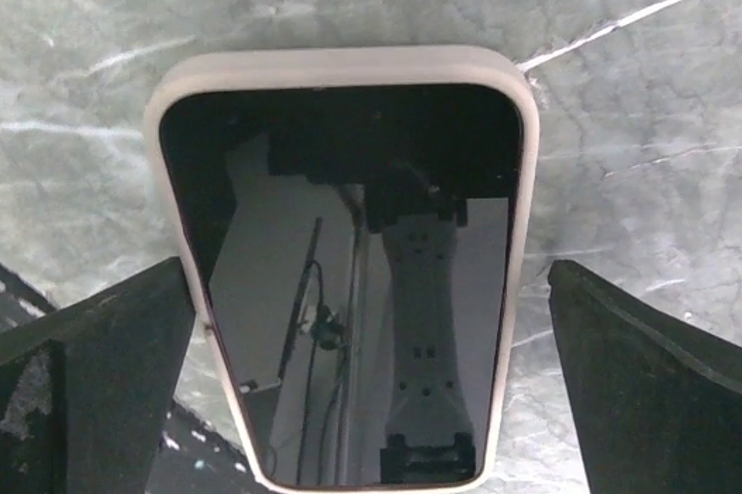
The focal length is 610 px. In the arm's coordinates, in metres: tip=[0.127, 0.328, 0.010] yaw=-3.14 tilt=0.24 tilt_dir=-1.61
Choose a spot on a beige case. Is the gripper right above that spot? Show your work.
Beige case: at (338, 68)
Where the gripper would land: (369, 269)
Error right in the picture ≈ -0.004 m
Error up in the picture ≈ 0.055 m
Picture right, in the arm's axes = (cos(yaw), sin(yaw)) = (cos(-3.14), sin(-3.14)) = (-1.000, -0.002)
Picture up, in the arm's axes = (-sin(yaw), cos(yaw)) = (0.002, -1.000)
Move = error right × picture right + error up × picture up = -0.004 × (-1.000, -0.002) + 0.055 × (0.002, -1.000) = (0.004, -0.055) m
Target = tip + move = (0.127, 0.328) + (0.004, -0.055) = (0.131, 0.273) m
Distance to move = √(0.004² + (-0.055)²) = 0.055 m
Lined up (within 0.02 m)? 0.055 ≥ 0.02, so no
